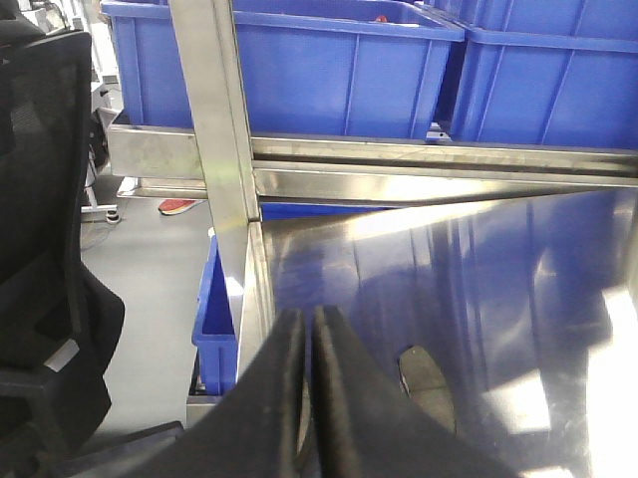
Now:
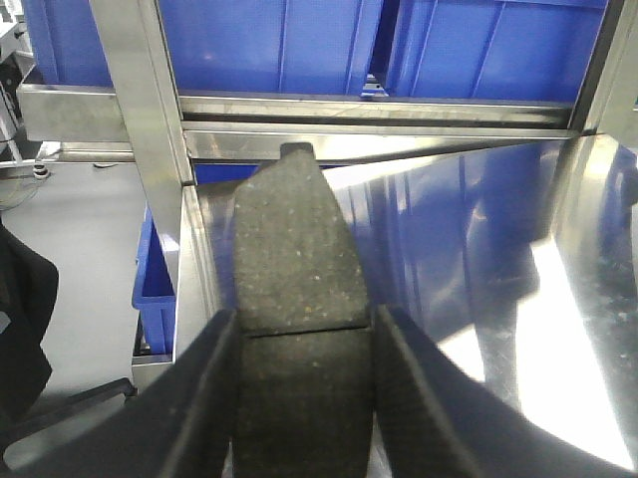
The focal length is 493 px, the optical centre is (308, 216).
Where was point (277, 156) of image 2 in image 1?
[341, 196]
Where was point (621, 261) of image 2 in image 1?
out of view
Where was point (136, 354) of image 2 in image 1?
[191, 393]
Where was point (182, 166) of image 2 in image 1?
[250, 203]
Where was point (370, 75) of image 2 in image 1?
[434, 123]
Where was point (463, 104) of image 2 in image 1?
[531, 149]
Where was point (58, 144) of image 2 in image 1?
[137, 181]
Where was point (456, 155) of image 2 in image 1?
[523, 200]
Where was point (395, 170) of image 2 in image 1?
[459, 213]
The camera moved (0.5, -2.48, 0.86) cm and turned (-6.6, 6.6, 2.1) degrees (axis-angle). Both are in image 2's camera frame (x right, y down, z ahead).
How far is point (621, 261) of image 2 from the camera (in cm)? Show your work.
Match in image 1: out of view, so can't triangulate
Depth by eye: about 50.8 cm
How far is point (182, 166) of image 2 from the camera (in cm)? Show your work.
Match in image 1: (250, 203)
Lens distortion: small
Corrected for the turn = (250, 203) rotated by (6.6, -6.6, -2.1) degrees = (189, 148)
Shift in y = 148 - 166 = -18 px
Pixels from centre = 148 - 216 = -68 px
Depth = (focal length * move down - pixels from centre * move ahead) / shift = (493 * (-2.48) - (-68) * 0.86) / (-18) = (-1222.64 - (-58.48)) / (-18) = -1164.16 / (-18) = 64.7 cm
